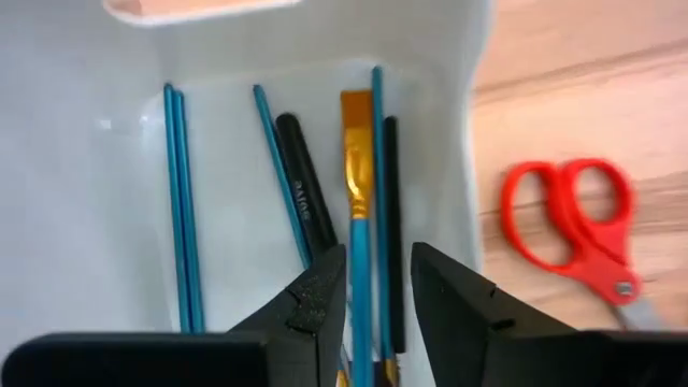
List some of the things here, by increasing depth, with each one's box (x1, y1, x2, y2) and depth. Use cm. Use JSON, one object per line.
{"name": "white plastic bin", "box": [0, 0, 489, 357], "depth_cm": 14.2}
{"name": "black marker", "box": [275, 113, 338, 260], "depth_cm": 15.0}
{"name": "red scissors", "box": [501, 159, 662, 330], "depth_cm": 15.3}
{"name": "black marker", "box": [384, 116, 405, 354], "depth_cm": 15.3}

